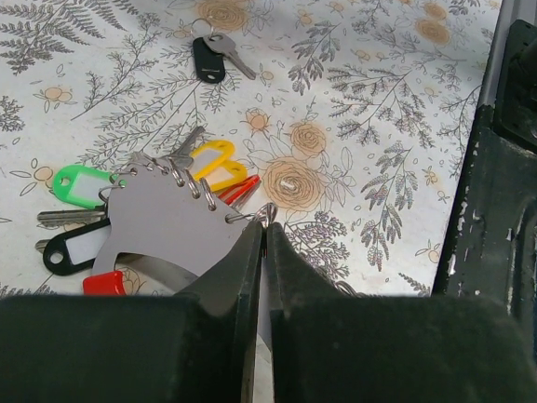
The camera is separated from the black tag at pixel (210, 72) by 0.267m.
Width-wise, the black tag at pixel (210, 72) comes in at 0.022m.
